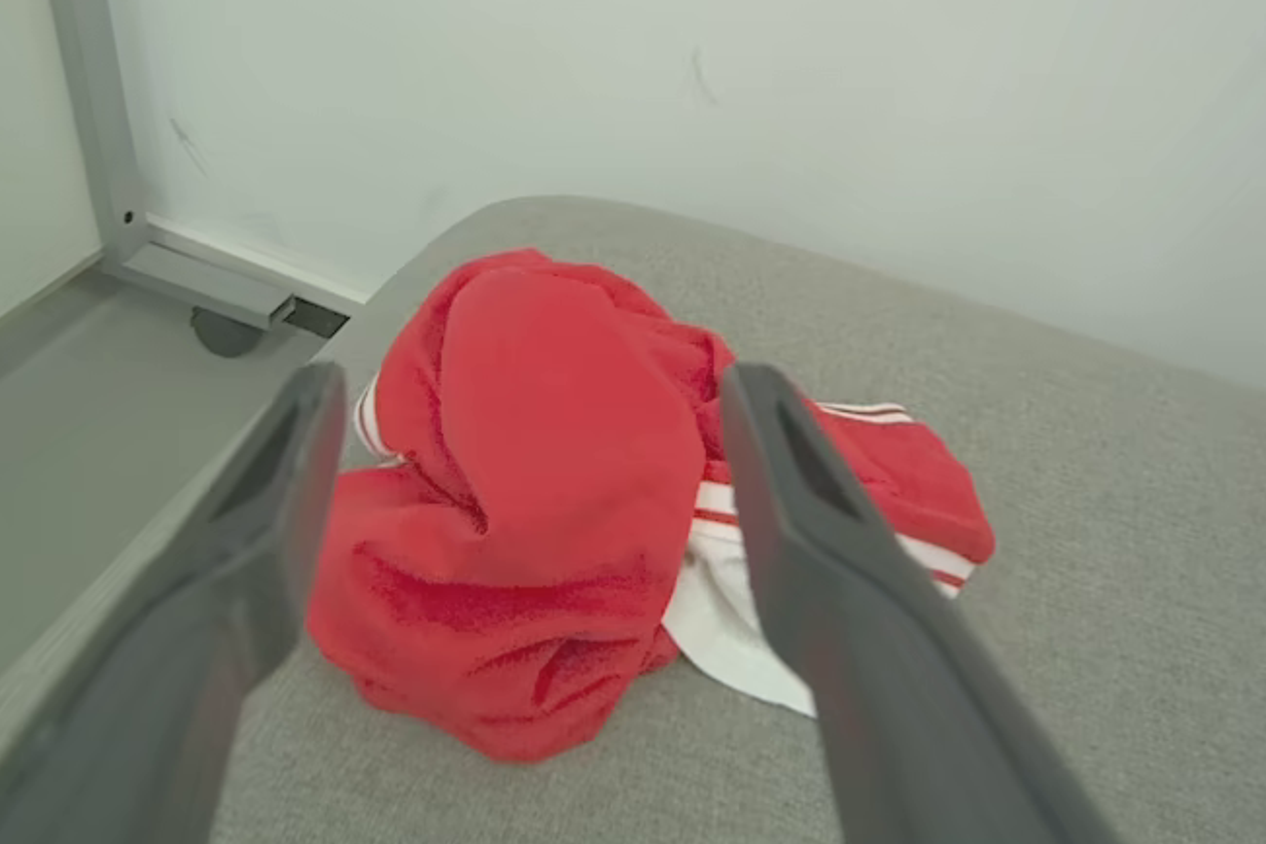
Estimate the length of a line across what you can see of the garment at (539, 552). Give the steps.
True span ≈ 15.3 cm
Edge pixels: (487, 257), (573, 745)
Span in the image = sqrt((573 - 487)^2 + (745 - 257)^2) = 496 px
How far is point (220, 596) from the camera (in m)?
0.077
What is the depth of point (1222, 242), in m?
0.534
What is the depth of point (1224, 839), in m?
0.244
